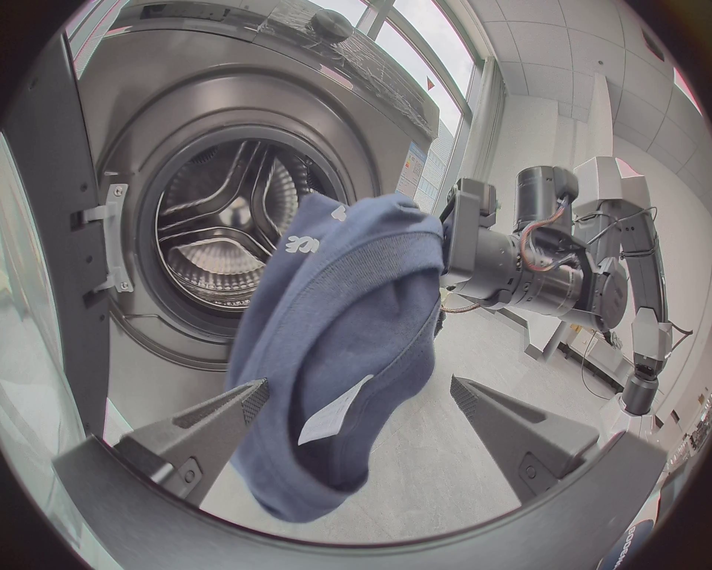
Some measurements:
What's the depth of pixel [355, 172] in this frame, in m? About 0.286 m
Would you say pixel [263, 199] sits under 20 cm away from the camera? No
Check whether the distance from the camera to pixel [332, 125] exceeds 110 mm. Yes
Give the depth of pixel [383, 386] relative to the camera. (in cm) About 9.1 cm
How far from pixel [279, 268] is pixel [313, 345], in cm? About 5.7 cm
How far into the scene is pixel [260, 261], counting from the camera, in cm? About 53.3 cm
